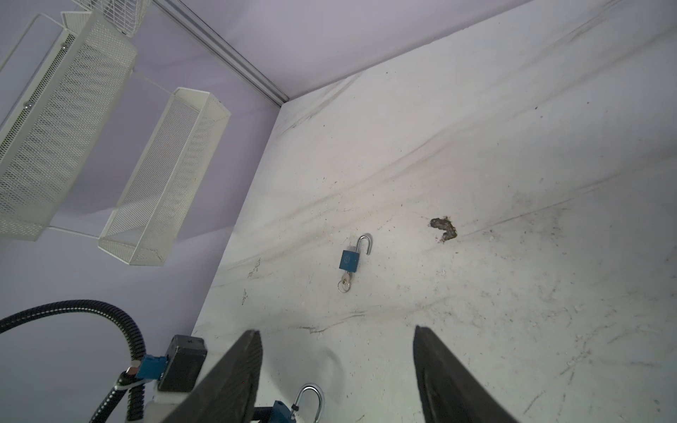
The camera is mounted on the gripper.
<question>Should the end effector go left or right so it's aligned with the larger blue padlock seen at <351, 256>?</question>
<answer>Right</answer>
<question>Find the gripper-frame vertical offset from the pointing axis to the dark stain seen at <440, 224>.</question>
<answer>Down 1.9 inches</answer>
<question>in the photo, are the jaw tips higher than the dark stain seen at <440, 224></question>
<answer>No</answer>
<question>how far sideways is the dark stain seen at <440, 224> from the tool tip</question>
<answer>Right 4.7 inches</answer>
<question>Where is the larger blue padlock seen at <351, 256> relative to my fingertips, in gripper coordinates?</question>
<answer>Right 1.0 inches / down 4.4 inches / forward 7.5 inches</answer>
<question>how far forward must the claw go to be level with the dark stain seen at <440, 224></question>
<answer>About 6.3 inches</answer>
